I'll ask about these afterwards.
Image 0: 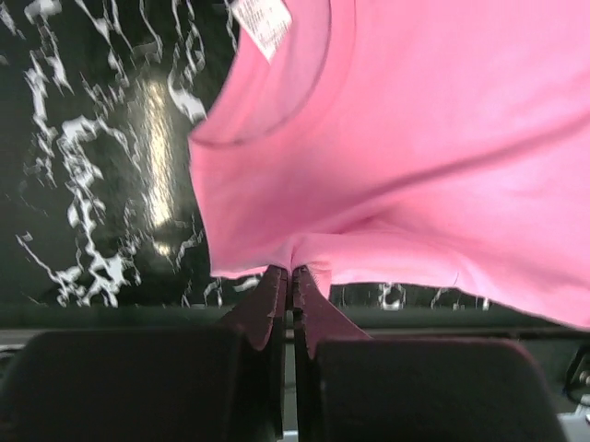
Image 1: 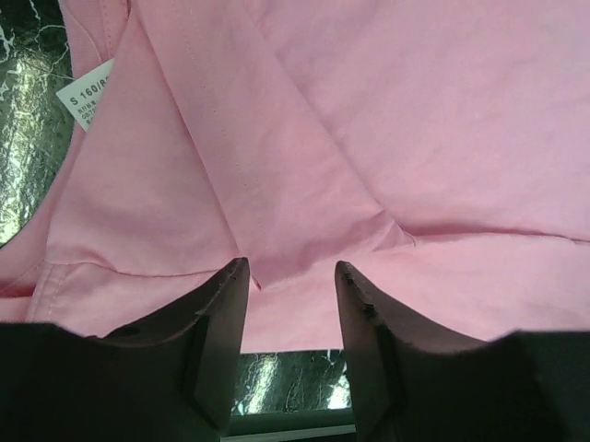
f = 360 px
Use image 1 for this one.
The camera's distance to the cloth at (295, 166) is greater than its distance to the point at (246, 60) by 2.6 centimetres.
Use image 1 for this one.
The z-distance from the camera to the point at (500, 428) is 3.9 centimetres.
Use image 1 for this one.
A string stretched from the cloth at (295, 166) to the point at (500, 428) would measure 17.1 centimetres.
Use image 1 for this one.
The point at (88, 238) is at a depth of 16.8 centimetres.
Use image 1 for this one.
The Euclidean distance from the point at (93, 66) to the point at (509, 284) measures 34.4 centimetres.
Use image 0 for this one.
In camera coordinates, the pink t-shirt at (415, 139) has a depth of 29.1 centimetres.
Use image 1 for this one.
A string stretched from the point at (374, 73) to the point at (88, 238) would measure 17.2 centimetres.
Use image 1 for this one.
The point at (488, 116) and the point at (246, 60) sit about 17.0 centimetres from each other.
